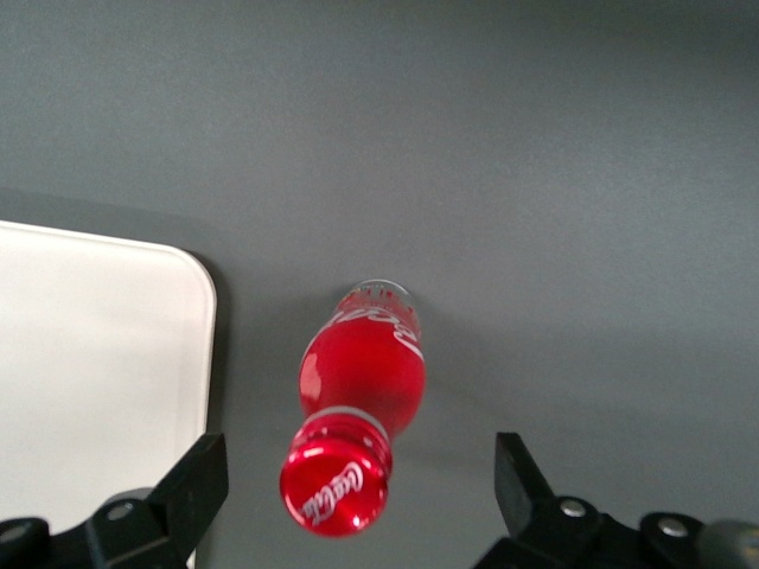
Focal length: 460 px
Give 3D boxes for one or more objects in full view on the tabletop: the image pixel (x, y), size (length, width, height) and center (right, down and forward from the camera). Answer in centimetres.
red Coca-Cola bottle: [362, 377]; [4.6, 4.1, 18.5]; [-0.5, 2.8, 20.6] cm

